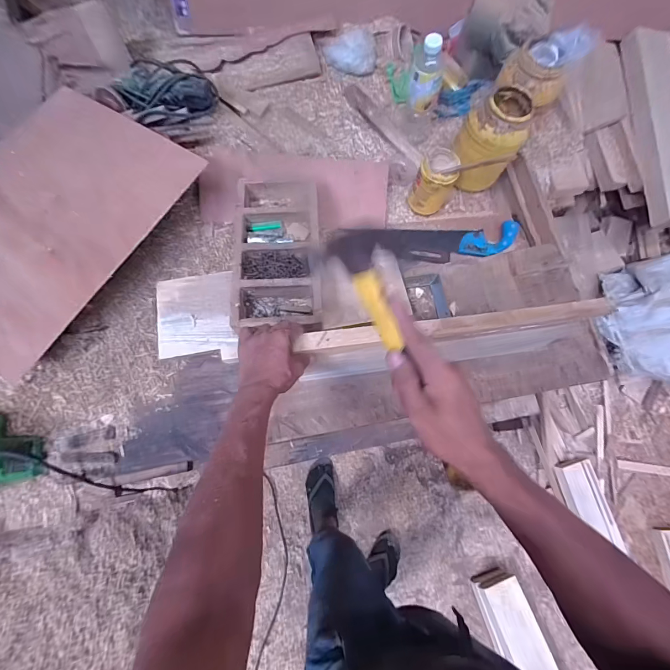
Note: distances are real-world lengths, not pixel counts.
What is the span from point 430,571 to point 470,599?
154mm

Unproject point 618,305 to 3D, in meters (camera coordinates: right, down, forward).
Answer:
(0.953, -0.099, 1.130)

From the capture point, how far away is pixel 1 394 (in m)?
0.67

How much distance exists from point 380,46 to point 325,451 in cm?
117.5

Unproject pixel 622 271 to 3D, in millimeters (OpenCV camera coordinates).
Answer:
(1009, -224, 1181)

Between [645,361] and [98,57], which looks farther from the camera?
[645,361]

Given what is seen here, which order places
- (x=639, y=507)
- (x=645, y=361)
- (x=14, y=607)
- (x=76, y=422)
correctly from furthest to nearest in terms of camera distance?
1. (x=639, y=507)
2. (x=645, y=361)
3. (x=14, y=607)
4. (x=76, y=422)

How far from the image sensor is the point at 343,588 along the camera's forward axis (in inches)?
25.80

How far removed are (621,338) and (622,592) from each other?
3.772ft

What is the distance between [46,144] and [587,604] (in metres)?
1.16

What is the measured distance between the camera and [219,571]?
28.1 cm

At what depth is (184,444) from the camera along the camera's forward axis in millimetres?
678

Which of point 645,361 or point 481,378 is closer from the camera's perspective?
point 481,378

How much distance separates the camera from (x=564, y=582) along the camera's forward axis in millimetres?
306

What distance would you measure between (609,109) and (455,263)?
0.69 meters

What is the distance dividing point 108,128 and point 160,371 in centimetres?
53.9

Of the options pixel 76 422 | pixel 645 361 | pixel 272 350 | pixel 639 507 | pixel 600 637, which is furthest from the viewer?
pixel 639 507

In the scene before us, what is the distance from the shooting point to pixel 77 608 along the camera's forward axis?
818 millimetres

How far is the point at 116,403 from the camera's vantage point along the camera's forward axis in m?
0.69

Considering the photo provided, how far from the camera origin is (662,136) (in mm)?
917

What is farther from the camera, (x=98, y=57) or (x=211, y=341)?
(x=98, y=57)

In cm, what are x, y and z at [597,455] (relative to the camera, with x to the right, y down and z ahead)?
(106.0, 48.5, 135.4)

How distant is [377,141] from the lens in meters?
0.94
